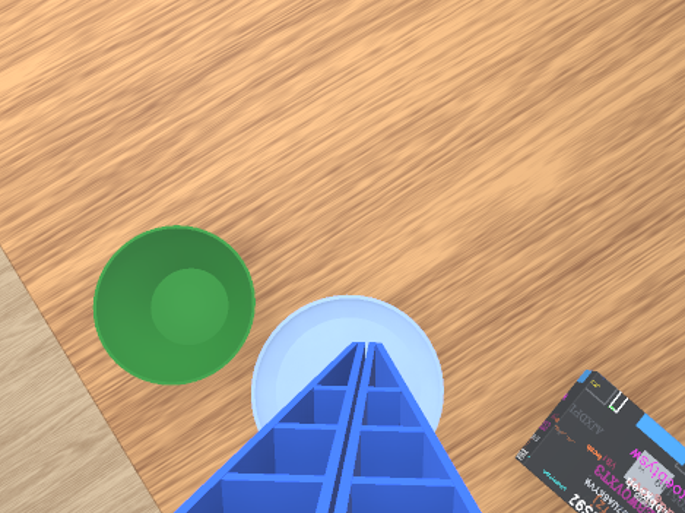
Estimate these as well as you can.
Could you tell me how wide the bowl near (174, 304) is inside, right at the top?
roughly 11.3 centimeters
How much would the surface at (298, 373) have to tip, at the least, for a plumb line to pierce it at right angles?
roughly 0°
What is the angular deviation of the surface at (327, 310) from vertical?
roughly 63°
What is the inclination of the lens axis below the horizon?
roughly 82°
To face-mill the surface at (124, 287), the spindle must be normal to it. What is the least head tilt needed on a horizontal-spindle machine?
roughly 35°
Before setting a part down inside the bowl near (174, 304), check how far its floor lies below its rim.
roughly 3.8 centimeters
